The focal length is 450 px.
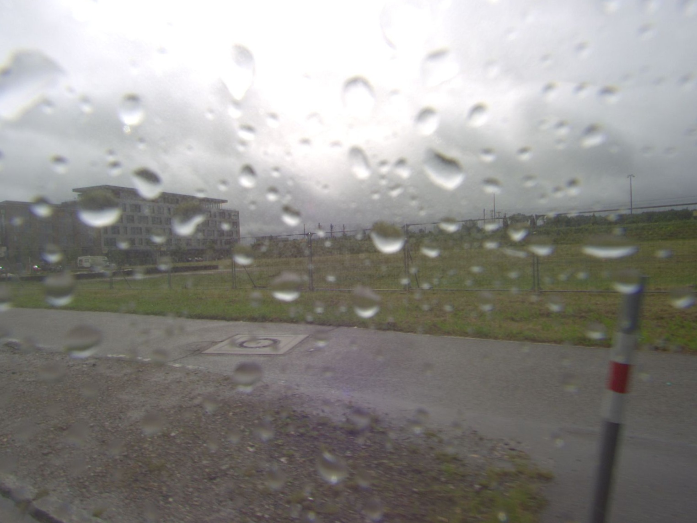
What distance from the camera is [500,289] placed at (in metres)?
13.5

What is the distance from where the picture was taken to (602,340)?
19.8 ft

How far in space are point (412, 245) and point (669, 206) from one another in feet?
19.7

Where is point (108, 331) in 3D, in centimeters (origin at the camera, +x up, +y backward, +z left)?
(-135, -867, 478)

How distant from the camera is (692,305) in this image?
8495mm

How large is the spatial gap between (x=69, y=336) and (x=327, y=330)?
5.10m

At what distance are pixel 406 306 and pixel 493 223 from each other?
3926 mm

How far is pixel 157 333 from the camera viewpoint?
27.3 ft

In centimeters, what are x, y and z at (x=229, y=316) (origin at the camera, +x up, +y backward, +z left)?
(-112, -943, 254)

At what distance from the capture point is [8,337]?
8550 mm

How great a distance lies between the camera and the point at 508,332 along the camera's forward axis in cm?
689

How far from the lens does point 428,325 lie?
7.49 m

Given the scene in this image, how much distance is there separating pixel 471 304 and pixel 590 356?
168 inches

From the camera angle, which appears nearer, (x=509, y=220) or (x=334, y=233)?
(x=509, y=220)

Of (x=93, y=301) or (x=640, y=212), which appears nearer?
(x=640, y=212)

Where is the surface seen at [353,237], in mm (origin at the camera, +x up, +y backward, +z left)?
(726, -14322, -147)

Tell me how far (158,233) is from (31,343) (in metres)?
55.0

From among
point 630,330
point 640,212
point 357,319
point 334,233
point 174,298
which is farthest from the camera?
point 334,233

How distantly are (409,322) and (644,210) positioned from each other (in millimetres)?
6300

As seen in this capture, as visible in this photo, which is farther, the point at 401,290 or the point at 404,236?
the point at 401,290

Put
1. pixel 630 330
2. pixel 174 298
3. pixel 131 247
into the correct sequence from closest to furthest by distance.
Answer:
pixel 630 330
pixel 174 298
pixel 131 247

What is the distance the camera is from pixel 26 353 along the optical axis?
734 cm

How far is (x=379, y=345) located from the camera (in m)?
6.36
